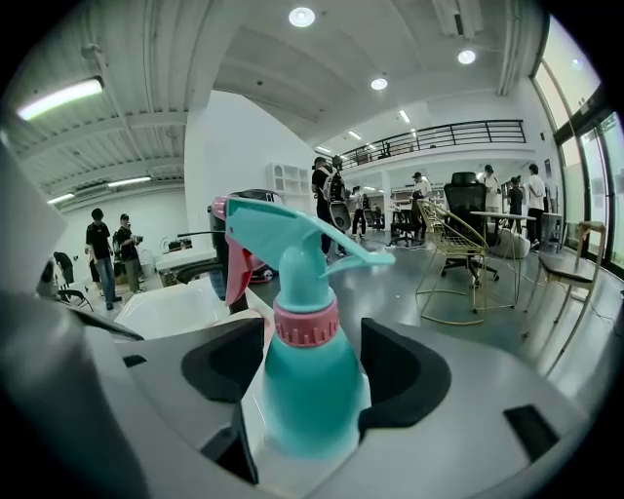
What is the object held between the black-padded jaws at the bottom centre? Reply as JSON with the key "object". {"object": "spray bottle"}
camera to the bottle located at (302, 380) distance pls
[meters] 0.06 m
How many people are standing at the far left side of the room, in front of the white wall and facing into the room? Two people
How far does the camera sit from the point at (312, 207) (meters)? 3.36 m
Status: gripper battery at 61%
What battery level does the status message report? The gripper battery is at 61%.
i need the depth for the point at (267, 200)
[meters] 1.59 m
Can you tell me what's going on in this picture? A gripper holds a teal and pink spray bottle in a large, bright white room where several people stand around among chairs and tables.
